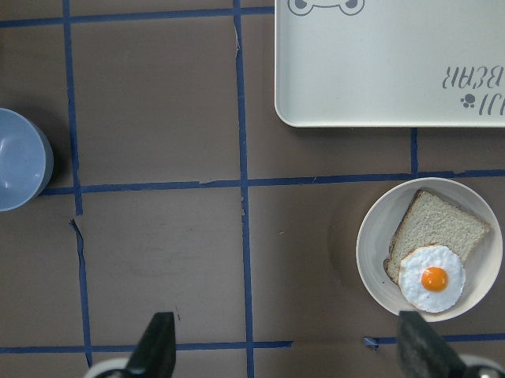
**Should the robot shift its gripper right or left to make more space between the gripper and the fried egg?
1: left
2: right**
1

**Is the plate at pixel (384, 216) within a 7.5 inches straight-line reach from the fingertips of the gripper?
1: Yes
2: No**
2

